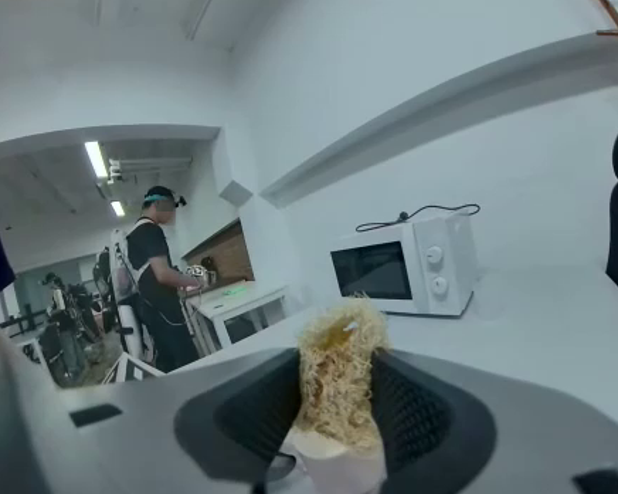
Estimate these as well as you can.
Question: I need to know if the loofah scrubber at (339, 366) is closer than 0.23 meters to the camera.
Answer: Yes

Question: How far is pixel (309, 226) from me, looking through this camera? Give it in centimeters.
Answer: 151.6 centimeters

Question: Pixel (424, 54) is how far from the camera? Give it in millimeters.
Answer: 574 millimeters

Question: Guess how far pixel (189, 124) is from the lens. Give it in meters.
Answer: 1.476 meters

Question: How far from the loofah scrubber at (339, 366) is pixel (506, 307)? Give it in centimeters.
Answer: 54.8 centimeters

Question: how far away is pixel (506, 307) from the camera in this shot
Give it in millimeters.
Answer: 381 millimeters

